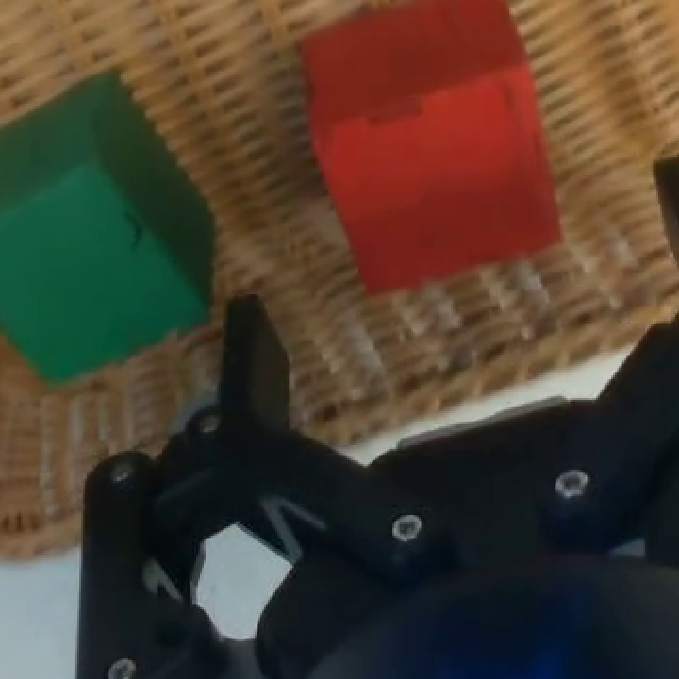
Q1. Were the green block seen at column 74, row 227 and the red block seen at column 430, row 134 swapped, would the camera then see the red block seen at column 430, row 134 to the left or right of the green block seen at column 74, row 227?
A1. Left.

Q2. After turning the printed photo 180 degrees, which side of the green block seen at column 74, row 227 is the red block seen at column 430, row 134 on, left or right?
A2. Left.

